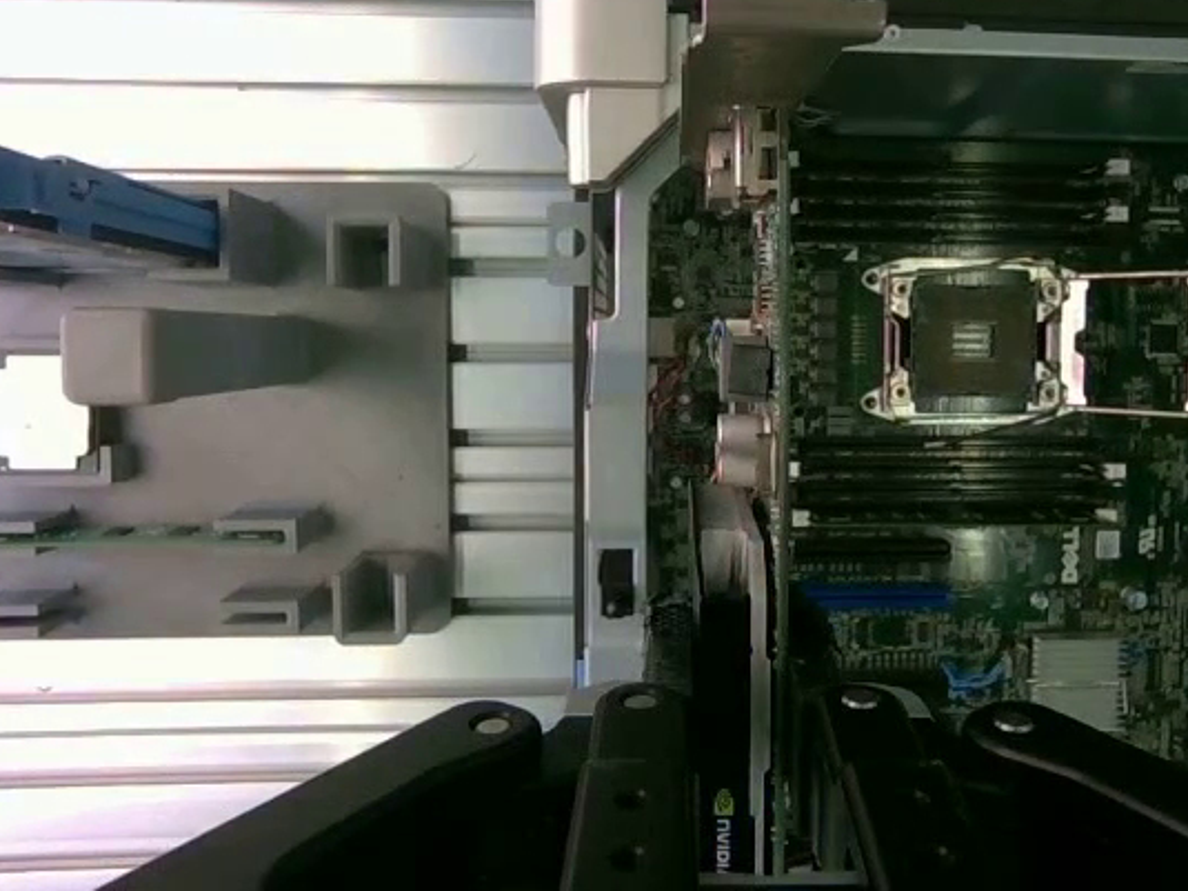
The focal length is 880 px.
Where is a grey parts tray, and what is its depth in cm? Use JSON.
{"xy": [258, 489], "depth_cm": 40.0}
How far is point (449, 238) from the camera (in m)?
0.404
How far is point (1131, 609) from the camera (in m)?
0.406
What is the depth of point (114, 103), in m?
0.396
